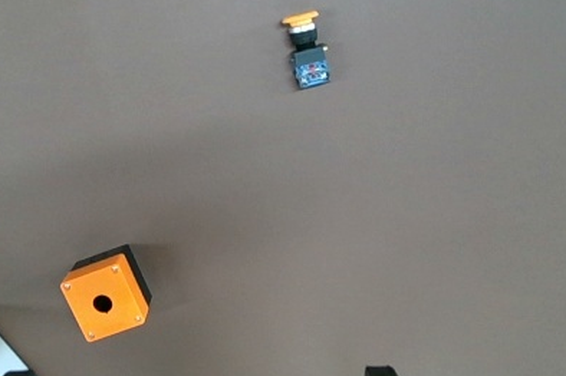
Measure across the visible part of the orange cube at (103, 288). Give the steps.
Physical size ≈ 8.6 cm
Opposite edges: (92, 261), (122, 331)
Apparent size = sqrt((122 - 92)^2 + (331 - 261)^2) = 76 px
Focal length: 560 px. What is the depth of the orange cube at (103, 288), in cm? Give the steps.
Distance = focal length * physical size / apparent size = 560 * 8.6 / 76 = 63.4 cm
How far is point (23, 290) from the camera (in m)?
0.680
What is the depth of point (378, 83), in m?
0.625
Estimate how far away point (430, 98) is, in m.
0.629
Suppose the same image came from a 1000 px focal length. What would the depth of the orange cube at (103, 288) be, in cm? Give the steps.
Distance = focal length * physical size / apparent size = 1000 * 8.6 / 76 = 113.2 cm
